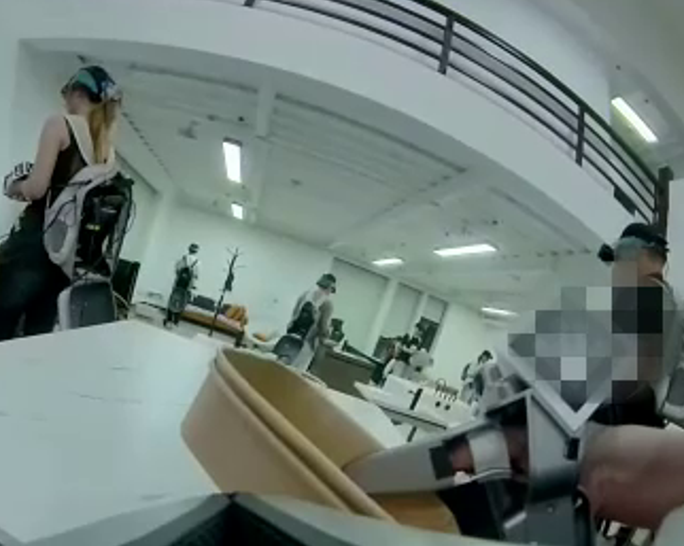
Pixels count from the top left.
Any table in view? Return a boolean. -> true
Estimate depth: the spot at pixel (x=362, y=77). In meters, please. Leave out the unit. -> 2.207
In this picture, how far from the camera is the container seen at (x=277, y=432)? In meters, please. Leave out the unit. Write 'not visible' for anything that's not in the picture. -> 0.120
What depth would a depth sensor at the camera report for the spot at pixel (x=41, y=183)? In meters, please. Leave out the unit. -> 0.825
